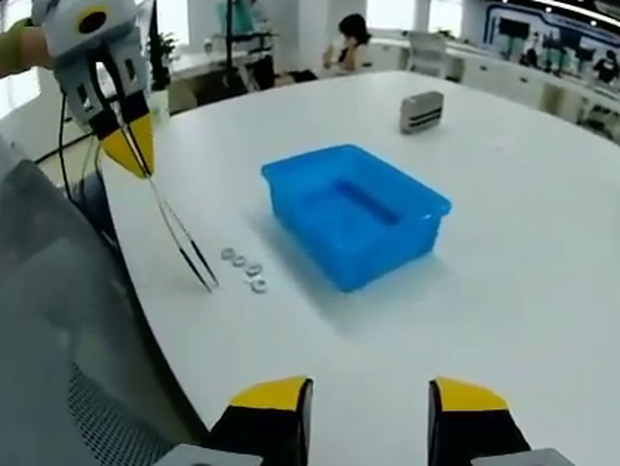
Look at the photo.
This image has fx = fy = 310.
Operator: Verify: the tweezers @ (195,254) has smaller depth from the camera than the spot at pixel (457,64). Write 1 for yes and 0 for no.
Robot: 1
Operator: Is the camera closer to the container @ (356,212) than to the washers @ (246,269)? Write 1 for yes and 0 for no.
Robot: 0
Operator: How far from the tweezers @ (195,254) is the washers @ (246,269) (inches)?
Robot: 2.5 inches
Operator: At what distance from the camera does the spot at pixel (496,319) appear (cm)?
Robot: 21.4 centimetres
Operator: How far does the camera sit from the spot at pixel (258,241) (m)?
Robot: 0.316 metres
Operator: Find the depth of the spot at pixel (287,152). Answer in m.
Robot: 0.489 metres
